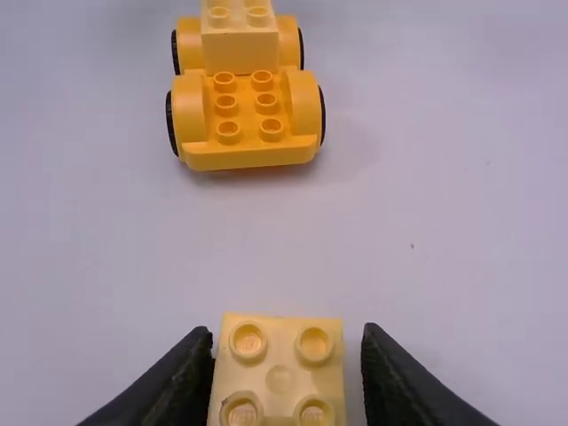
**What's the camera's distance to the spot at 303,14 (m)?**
about 0.234 m

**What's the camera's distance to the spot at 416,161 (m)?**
about 0.158 m

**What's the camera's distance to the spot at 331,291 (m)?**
about 0.119 m

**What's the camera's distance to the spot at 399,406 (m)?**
about 0.065 m

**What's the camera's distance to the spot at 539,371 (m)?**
about 0.107 m

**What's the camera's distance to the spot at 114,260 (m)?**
about 0.122 m

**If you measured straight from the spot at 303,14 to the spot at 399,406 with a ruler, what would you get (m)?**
about 0.242 m

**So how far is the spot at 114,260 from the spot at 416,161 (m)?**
about 0.132 m

